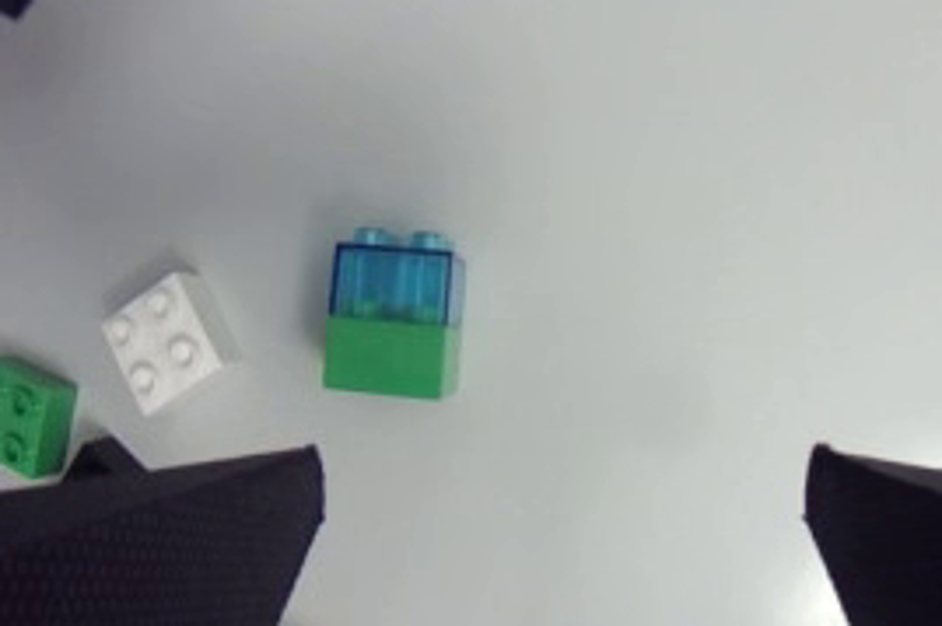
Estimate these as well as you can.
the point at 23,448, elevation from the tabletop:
0.021 metres
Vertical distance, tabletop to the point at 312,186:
0.000 metres
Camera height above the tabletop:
0.231 metres
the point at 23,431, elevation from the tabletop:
0.019 metres
